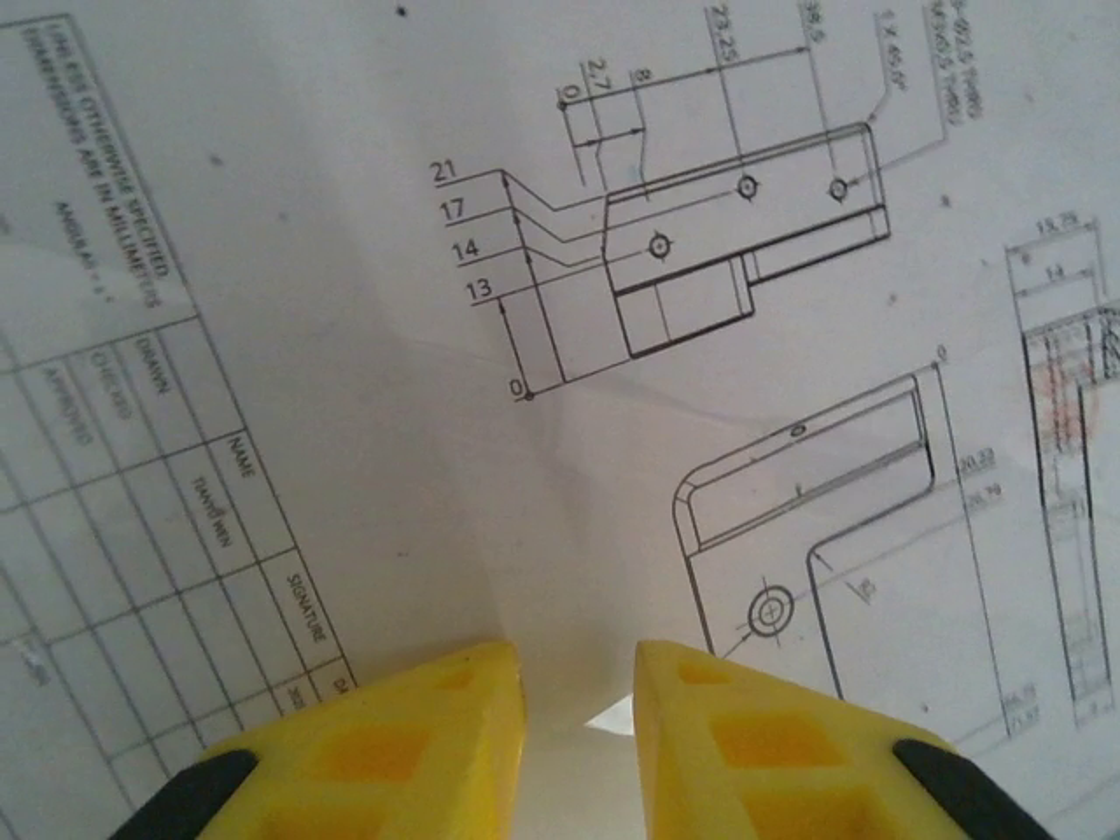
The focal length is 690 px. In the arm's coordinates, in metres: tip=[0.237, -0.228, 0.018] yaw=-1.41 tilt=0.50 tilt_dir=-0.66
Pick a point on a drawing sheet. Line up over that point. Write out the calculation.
Drawing sheet: at (350, 438)
Where the gripper would land: (562, 663)
Gap right in the image ≈ -0.027 m
Gap up in the image ≈ 0.034 m
Image right, in the arm's axes = (cos(yaw), sin(yaw)) = (cos(-1.41), sin(-1.41)) = (0.160, -0.987)
Image up, in the arm's axes = (-sin(yaw), cos(yaw)) = (0.987, 0.160)
Move = gap right × image right + gap up × image up = -0.027 × (0.160, -0.987) + 0.034 × (0.987, 0.160) = (0.029, 0.032) m
Target = tip + move = (0.237, -0.228) + (0.029, 0.032) = (0.266, -0.196) m
Distance to move = √(0.029² + 0.032²) = 0.043 m
Lined up already (within 0.02 m)? 0.043 ≥ 0.02, so no
